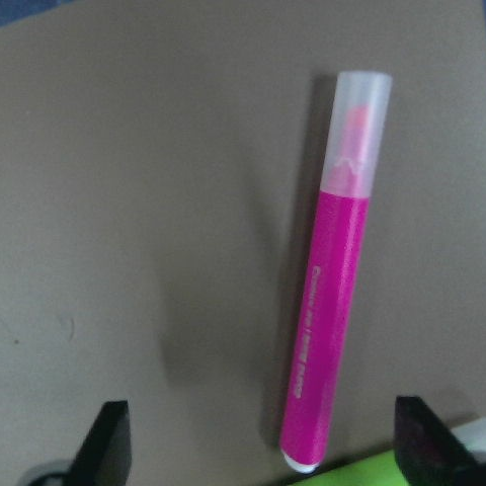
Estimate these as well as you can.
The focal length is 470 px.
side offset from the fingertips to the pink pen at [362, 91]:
right 2.7 centimetres
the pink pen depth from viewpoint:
13.4 centimetres
